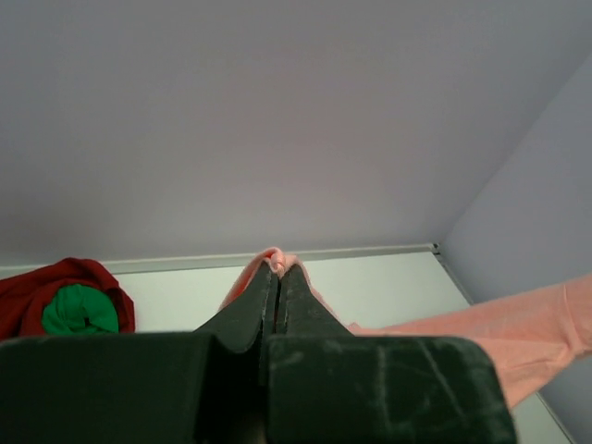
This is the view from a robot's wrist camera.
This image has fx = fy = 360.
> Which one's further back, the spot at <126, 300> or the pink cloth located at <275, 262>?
the spot at <126, 300>
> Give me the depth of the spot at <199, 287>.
30.0 in
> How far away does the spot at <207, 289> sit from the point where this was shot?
30.1 in
